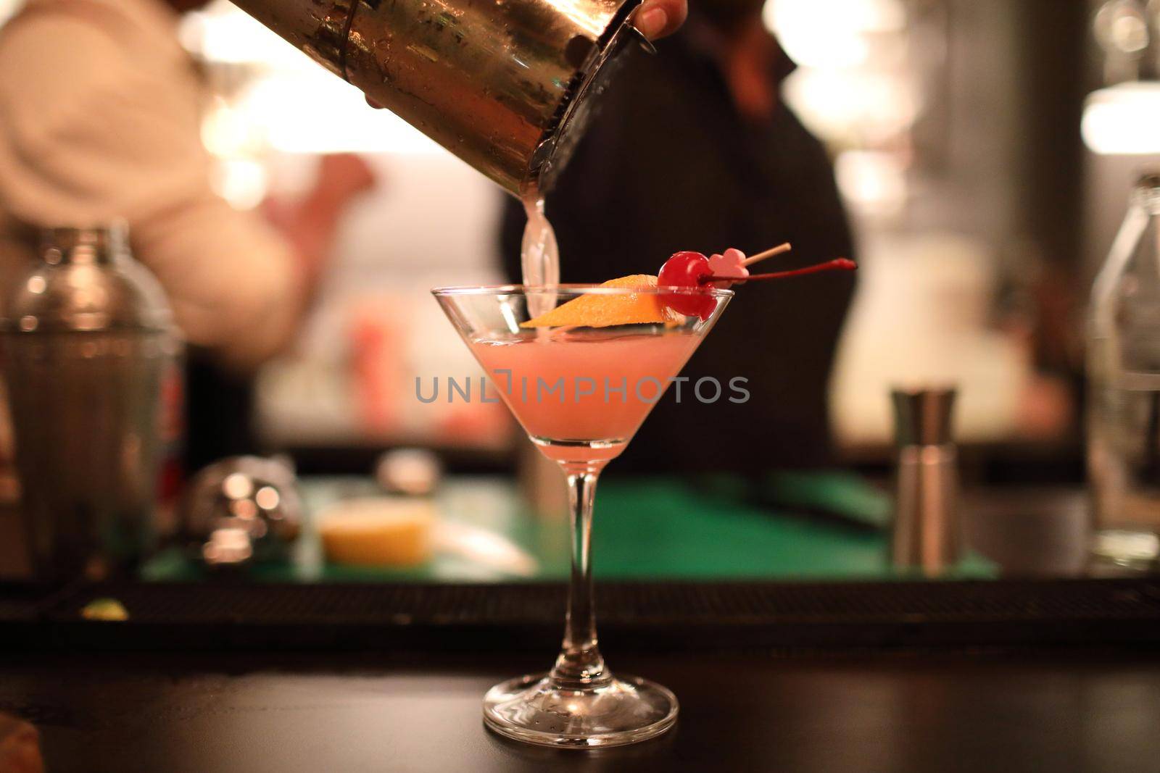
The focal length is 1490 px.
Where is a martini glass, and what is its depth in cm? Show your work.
Location: (579, 438)
Endpoints: (576, 285), (583, 744)
Apparent span = sqrt((583 - 576)^2 + (744 - 285)^2) = 459 px
Actual span: about 18.0 cm
Depth = focal length * actual span / apparent span = 1490 * 18.0 / 459 = 58.4 cm
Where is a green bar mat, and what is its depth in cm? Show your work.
Location: (618, 538)
Endpoints: (143, 573), (995, 567)
Apparent span = sqrt((995 - 143)^2 + (573 - 567)^2) = 852 px
Actual span: about 49.7 cm
Depth = focal length * actual span / apparent span = 1490 * 49.7 / 852 = 86.9 cm
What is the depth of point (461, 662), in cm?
63.2
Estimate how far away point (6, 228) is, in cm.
98.1
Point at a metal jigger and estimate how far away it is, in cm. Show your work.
Location: (925, 483)
Endpoints: (922, 390), (927, 574)
Apparent span = sqrt((927 - 922)^2 + (574 - 390)^2) = 184 px
Actual span: about 9.5 cm
Depth = focal length * actual span / apparent span = 1490 * 9.5 / 184 = 76.9 cm
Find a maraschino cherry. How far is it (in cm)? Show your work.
Location: (724, 276)
Endpoints: (659, 285), (854, 262)
Apparent span = sqrt((854 - 659)^2 + (285 - 262)^2) = 196 px
Actual span: about 7.6 cm
Depth = focal length * actual span / apparent span = 1490 * 7.6 / 196 = 57.8 cm
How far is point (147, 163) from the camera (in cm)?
102.0
